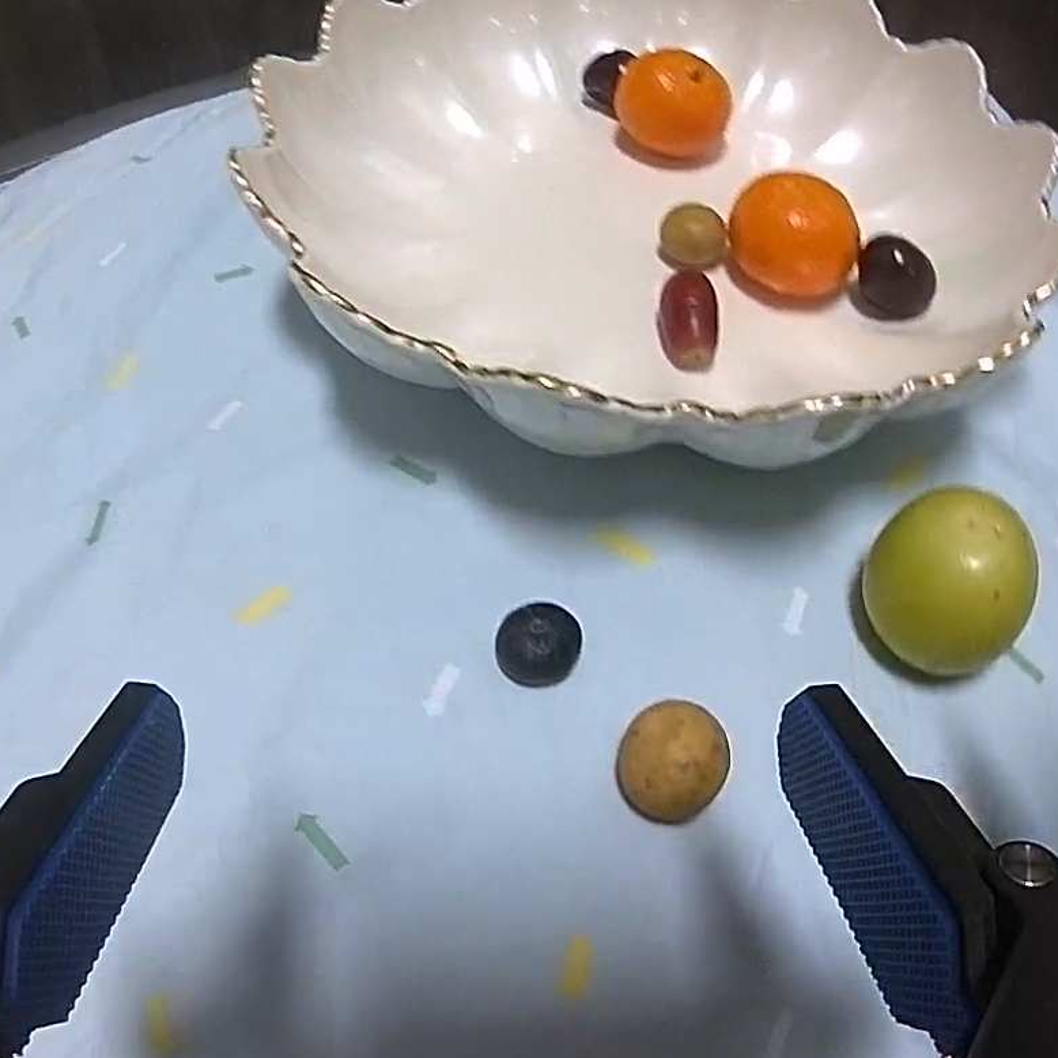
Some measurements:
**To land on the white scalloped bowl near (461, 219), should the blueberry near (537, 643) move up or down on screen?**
Up

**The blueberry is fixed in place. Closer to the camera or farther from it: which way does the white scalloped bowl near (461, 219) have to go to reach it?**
Closer

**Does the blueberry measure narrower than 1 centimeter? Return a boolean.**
False

